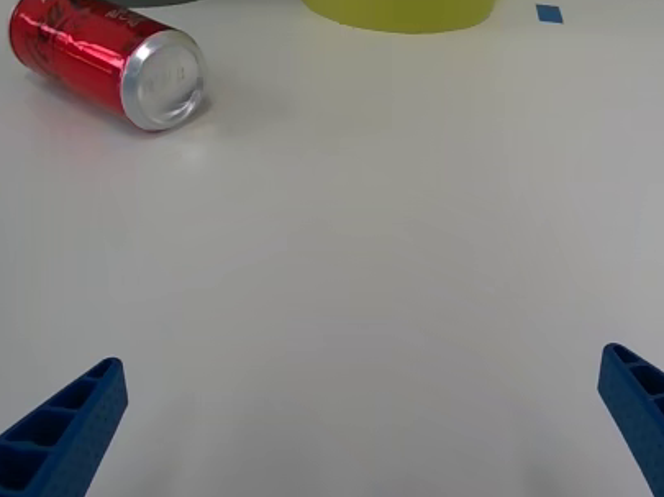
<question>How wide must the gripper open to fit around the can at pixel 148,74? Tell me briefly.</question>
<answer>4.9 cm or so.</answer>
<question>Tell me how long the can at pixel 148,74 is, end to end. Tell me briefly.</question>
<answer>close to 11.1 cm</answer>
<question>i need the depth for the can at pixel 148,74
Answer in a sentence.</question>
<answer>The can at pixel 148,74 sits about 30.6 cm away.</answer>
